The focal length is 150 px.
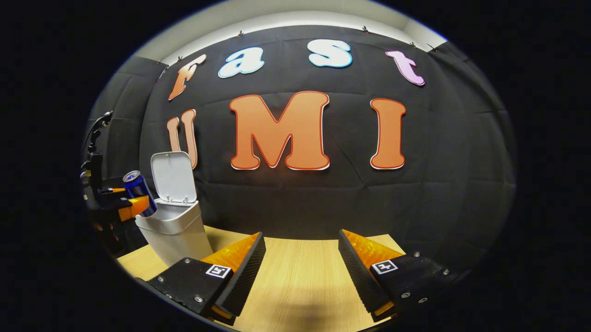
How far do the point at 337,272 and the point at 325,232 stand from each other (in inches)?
8.59

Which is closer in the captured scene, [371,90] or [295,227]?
[371,90]

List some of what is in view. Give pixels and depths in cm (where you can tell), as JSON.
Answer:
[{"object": "open bin", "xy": [177, 228], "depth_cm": 26.4}, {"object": "can", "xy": [138, 186]}, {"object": "wooden desktop", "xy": [300, 281], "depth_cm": 34.6}]

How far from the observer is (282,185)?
1.731 ft

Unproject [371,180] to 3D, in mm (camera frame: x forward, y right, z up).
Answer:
(490, 279, -41)

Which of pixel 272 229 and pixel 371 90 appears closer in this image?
pixel 371 90

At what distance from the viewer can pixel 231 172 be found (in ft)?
1.762

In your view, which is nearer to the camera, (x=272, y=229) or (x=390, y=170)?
(x=390, y=170)

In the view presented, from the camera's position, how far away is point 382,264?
0.205 feet

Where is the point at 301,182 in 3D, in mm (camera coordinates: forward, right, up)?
(517, 18, -49)

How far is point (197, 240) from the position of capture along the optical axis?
33.6 centimetres

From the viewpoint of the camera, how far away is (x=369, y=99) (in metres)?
0.433

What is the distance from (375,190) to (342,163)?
0.587ft

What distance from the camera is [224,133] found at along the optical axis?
505mm

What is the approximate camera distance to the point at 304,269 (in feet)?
1.354

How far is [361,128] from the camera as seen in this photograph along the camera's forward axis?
1.494ft

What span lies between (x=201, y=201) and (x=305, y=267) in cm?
57.1

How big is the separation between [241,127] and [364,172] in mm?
482
